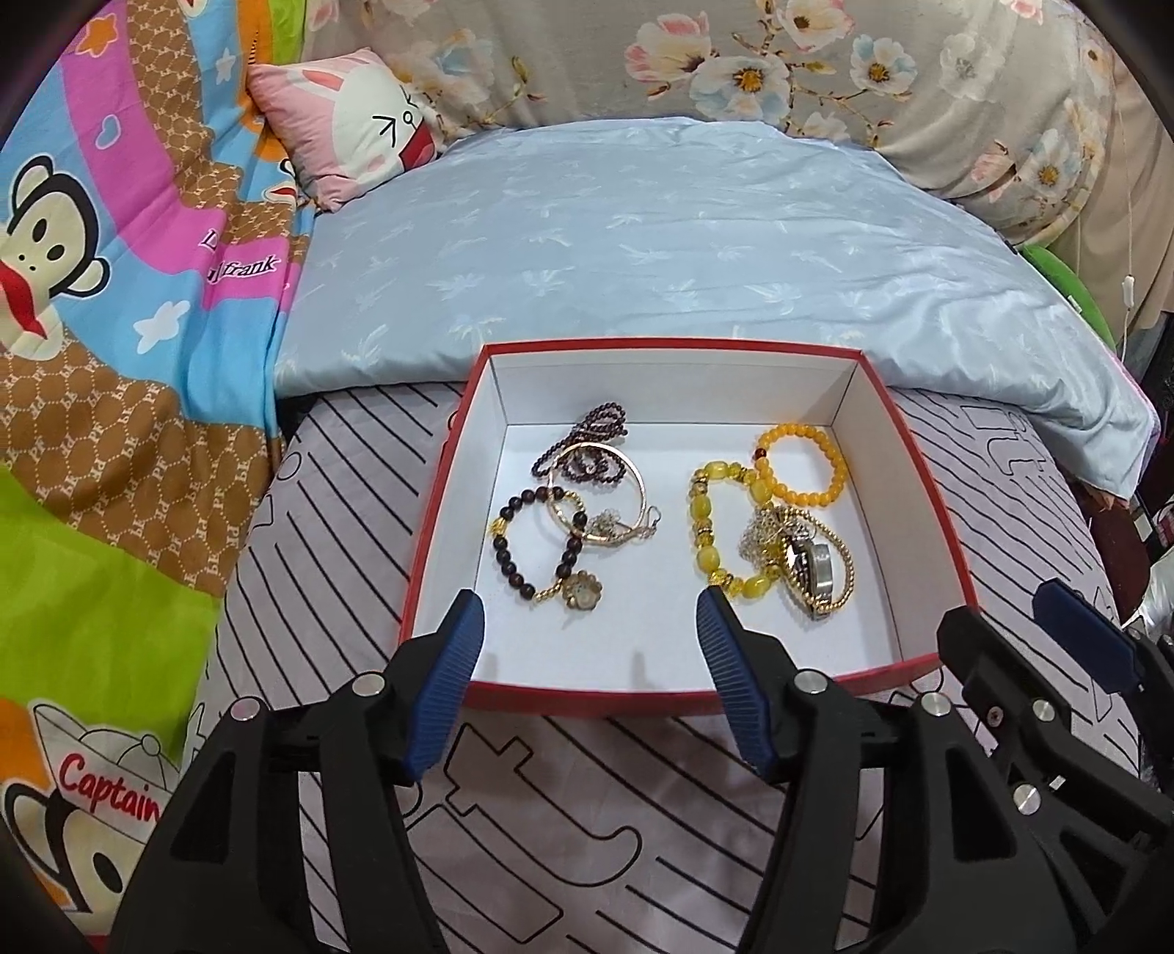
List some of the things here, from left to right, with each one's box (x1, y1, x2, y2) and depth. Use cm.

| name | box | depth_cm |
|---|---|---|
| light blue blanket | [276, 118, 1157, 497] | 40.8 |
| white box | [400, 338, 977, 716] | 27.1 |
| black bead bracelet | [490, 486, 588, 601] | 21.2 |
| gold bangle | [546, 441, 660, 546] | 23.2 |
| yellow bead bracelet | [689, 461, 783, 599] | 21.8 |
| orange bead bracelet | [750, 423, 848, 507] | 24.2 |

